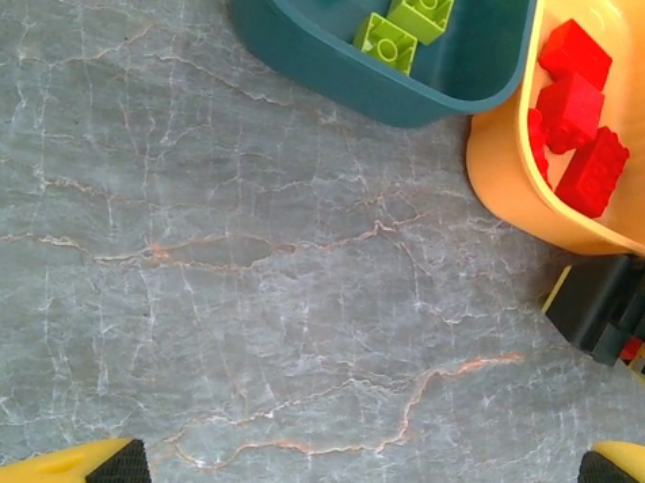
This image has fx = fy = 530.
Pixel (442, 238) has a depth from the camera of 331 millimetres.
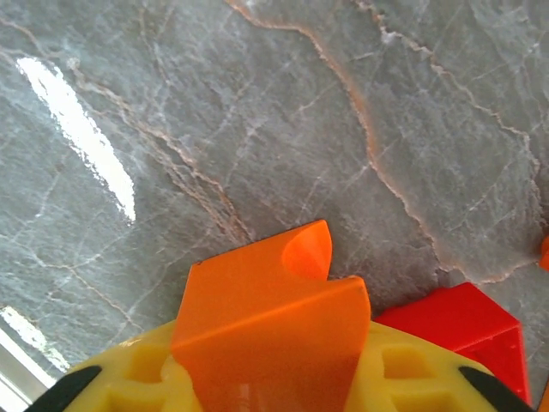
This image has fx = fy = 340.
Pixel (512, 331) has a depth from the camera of 83 millimetres.
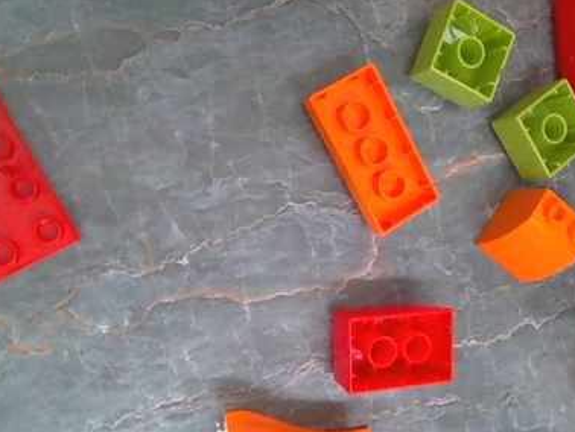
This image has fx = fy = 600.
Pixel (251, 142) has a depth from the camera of 247 millimetres.
